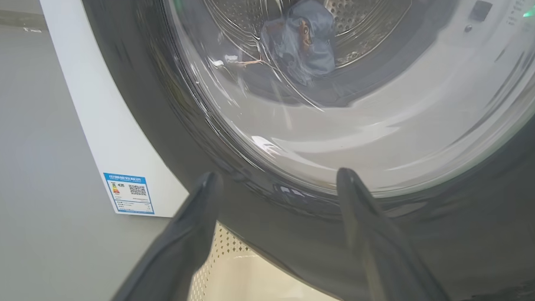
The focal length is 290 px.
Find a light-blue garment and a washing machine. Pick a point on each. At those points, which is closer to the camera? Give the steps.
Light-blue garment: at (302, 56), depth ≈ 40.3 cm
Washing machine: at (449, 13), depth ≈ 33.1 cm
Comparison: 33.1 < 40.3
Closer to the camera: washing machine
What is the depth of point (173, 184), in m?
0.467
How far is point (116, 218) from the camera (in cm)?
53.0
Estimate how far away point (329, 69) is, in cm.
41.5
